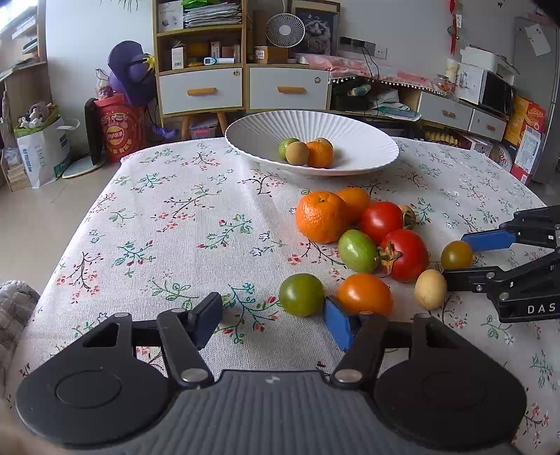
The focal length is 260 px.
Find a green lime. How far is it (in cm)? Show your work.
Location: (284, 142)
Edges: (279, 156), (292, 137)
Apparent size = √((292 − 279)² + (156 − 137)²) = 23 px
Physical size ≈ 2.7 cm
Distance from the camera = focal length × physical size / apparent size = 260 × 2.7 / 23 = 30.5 cm
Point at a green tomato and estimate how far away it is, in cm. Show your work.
Location: (300, 294)
Edges: (278, 298), (324, 292)
Apparent size = √((324 − 278)² + (298 − 292)²) = 46 px
Physical size ≈ 2.6 cm
Distance from the camera = focal length × physical size / apparent size = 260 × 2.6 / 46 = 14.7 cm
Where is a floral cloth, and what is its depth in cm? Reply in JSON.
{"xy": [189, 220], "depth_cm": 22.5}
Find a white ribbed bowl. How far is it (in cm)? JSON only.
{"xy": [364, 149], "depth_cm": 30.3}
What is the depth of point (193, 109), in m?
0.993
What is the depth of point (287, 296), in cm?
14.7
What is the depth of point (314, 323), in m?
0.152
